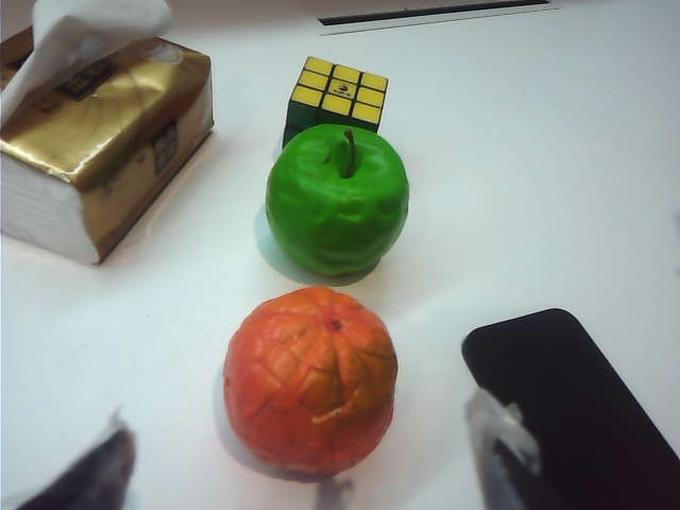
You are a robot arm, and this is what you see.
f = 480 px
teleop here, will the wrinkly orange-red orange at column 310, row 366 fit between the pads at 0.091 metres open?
Yes

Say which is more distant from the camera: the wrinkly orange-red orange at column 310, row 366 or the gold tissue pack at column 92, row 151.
The gold tissue pack

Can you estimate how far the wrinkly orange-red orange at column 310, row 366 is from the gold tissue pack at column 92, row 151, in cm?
~15.0 centimetres

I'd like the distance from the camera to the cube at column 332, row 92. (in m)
~0.304 metres

